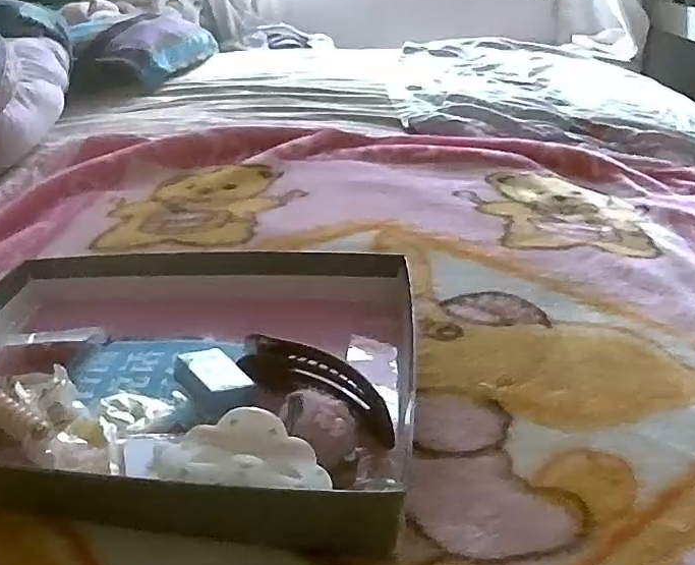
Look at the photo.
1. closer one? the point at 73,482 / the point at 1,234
The point at 73,482
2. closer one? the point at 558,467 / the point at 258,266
The point at 558,467
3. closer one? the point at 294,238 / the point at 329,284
The point at 329,284
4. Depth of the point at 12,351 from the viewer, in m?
0.391 m
